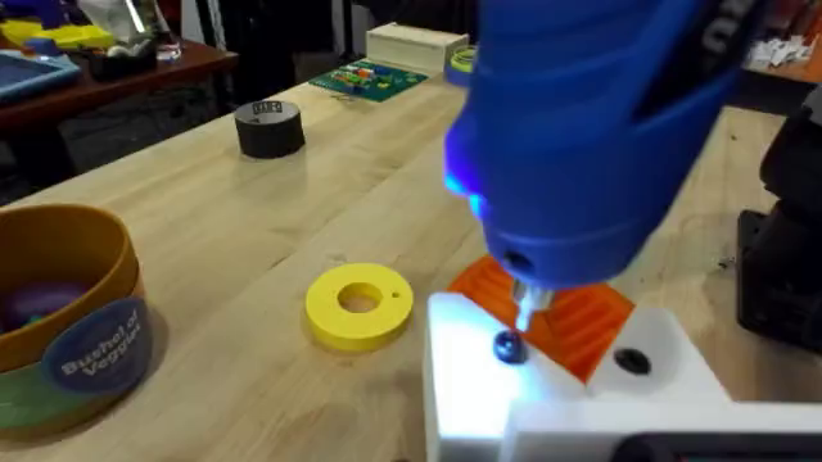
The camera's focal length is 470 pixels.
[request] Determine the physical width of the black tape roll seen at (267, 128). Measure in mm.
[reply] 82
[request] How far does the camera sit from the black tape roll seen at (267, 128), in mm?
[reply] 594
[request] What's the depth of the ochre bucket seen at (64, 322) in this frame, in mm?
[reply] 255
